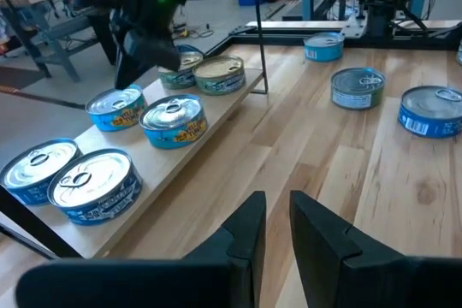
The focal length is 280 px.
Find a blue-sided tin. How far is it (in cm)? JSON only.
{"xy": [172, 121], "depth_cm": 35.0}
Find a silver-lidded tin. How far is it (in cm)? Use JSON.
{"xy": [358, 81], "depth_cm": 44.8}
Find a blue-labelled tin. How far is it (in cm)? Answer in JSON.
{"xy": [94, 189], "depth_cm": 27.4}
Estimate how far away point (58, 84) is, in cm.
304.3
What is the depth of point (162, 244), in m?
0.304
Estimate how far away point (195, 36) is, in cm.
364.3
